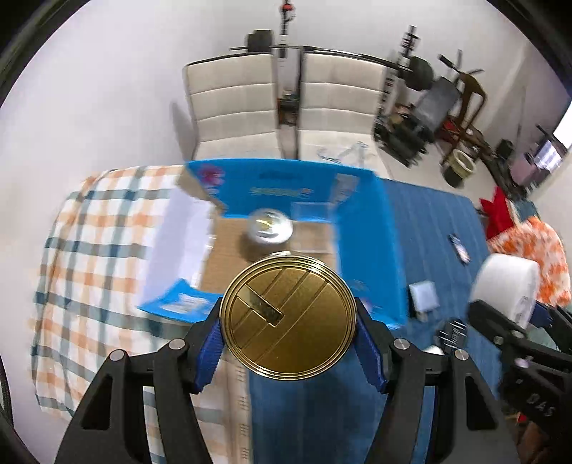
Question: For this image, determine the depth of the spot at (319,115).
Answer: 88.3 cm.

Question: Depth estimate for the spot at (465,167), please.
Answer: 132.0 cm.

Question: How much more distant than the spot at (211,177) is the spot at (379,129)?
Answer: 131.5 cm.

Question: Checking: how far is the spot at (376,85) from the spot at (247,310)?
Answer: 103.6 cm.

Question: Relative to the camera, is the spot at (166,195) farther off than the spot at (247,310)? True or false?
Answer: True.

